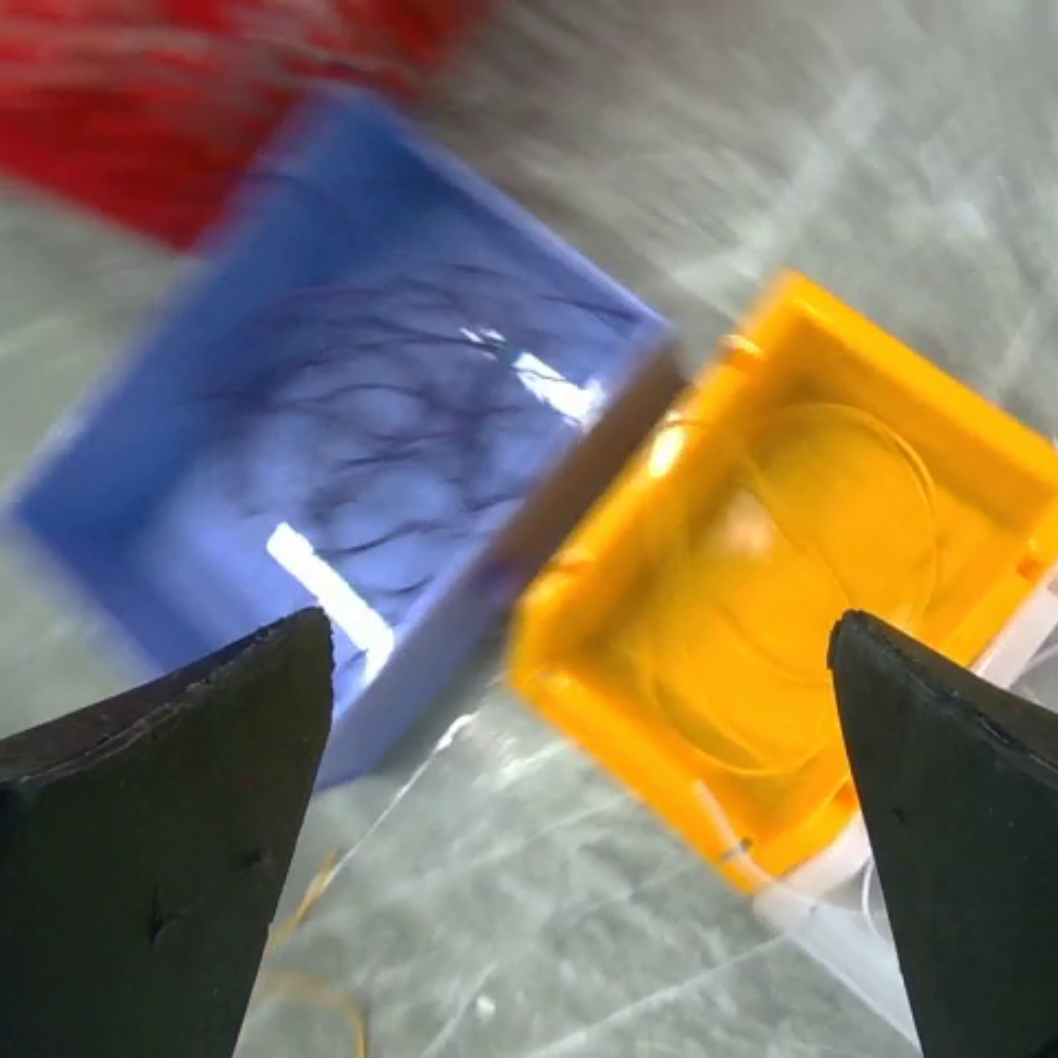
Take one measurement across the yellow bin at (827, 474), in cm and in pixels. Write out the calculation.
Actual size: about 17.8 cm
Edges: (626, 781), (949, 377)
Size in pixels = sqrt((949 - 626)^2 + (781 - 377)^2) = 517 px
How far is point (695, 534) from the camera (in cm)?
35.4
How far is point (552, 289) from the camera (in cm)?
37.3
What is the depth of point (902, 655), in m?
0.12
